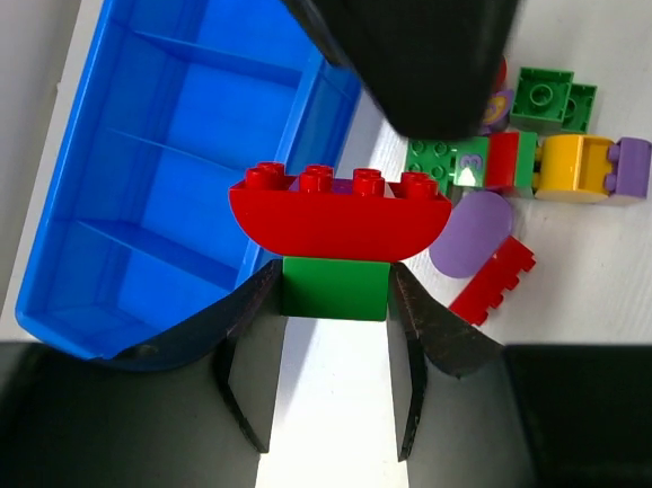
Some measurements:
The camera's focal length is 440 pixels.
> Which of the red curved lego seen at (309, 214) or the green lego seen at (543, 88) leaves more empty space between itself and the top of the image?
the red curved lego
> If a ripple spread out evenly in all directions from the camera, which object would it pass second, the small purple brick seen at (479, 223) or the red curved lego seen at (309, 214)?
the small purple brick
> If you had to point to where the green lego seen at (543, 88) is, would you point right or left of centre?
right
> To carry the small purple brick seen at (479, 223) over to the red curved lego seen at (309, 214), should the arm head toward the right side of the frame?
no
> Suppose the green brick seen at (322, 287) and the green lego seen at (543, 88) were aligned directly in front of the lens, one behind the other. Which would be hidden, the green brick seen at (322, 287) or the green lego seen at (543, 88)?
the green lego
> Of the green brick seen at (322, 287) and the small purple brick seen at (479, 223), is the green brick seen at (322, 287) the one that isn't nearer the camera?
no
